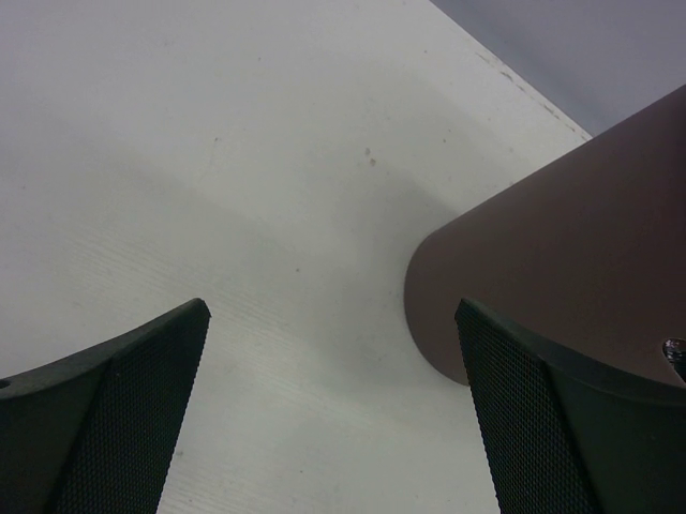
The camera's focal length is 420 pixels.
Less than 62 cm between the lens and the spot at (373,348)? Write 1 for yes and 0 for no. 1
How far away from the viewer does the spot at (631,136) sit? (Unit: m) roughly 0.201 m
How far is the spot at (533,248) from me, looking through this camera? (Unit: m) roughly 0.238 m
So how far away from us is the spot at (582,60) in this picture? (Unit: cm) roughly 51.1 cm
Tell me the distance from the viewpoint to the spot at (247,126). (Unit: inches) roughly 13.5 in
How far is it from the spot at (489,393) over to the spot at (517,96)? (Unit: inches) roughly 19.4 in
